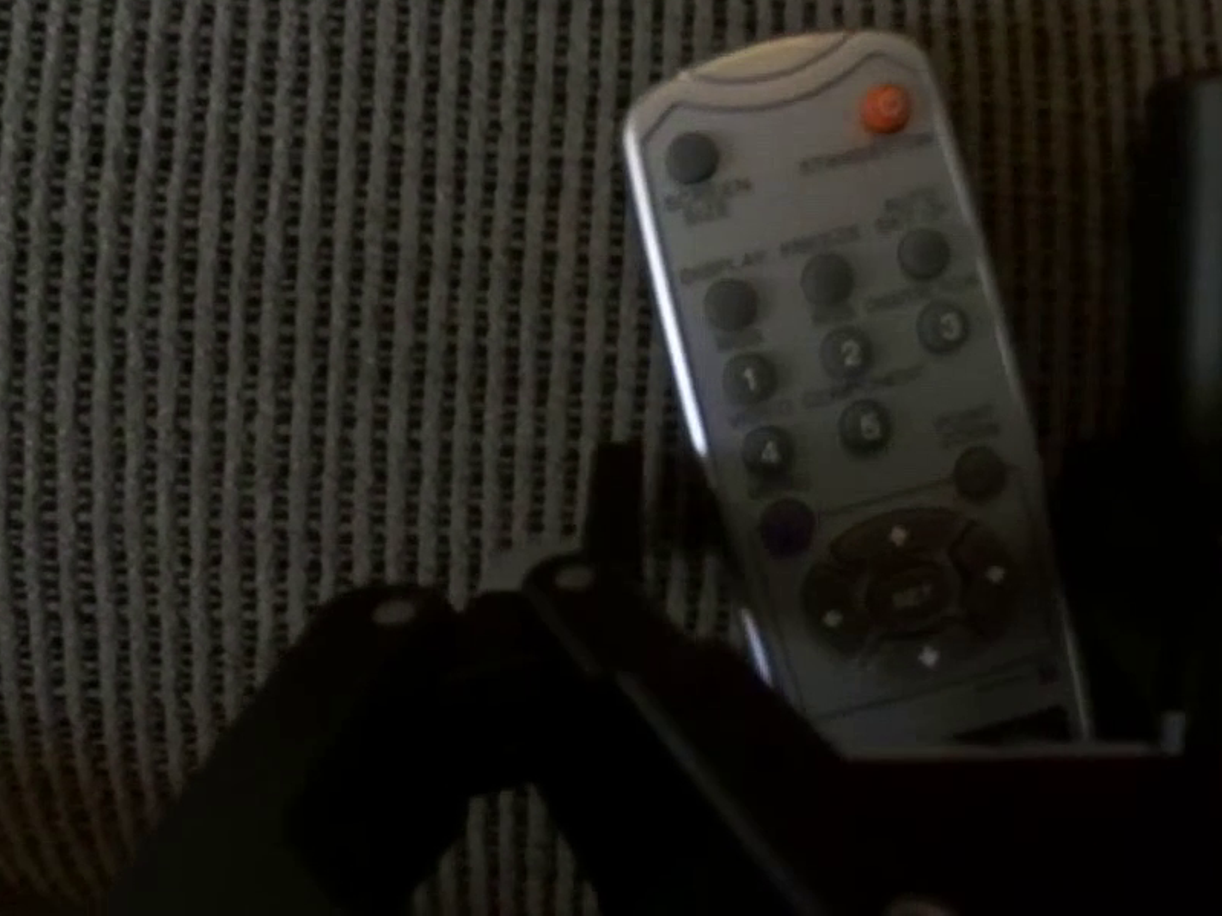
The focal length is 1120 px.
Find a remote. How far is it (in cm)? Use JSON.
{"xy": [861, 428], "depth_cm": 15.8}
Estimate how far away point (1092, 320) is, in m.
0.180
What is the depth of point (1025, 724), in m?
0.161
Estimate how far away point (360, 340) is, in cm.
17.4
